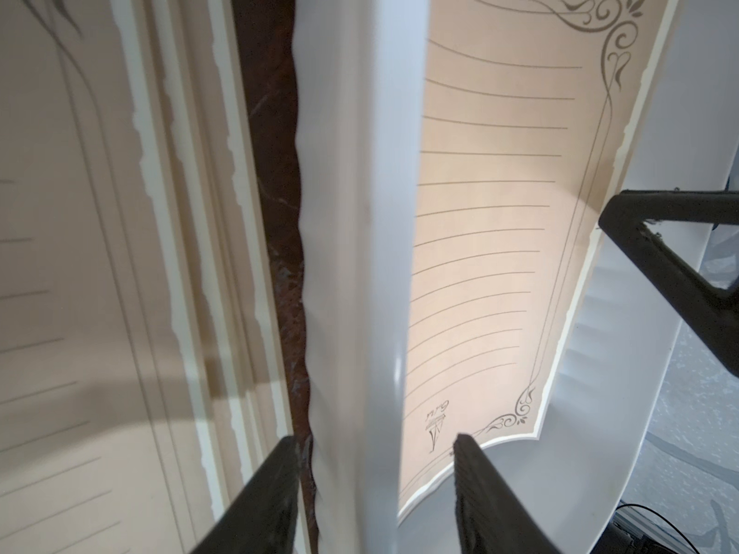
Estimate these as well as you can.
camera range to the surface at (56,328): 8 centimeters
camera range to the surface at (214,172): 9 centimeters
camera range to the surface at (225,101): 9 centimeters
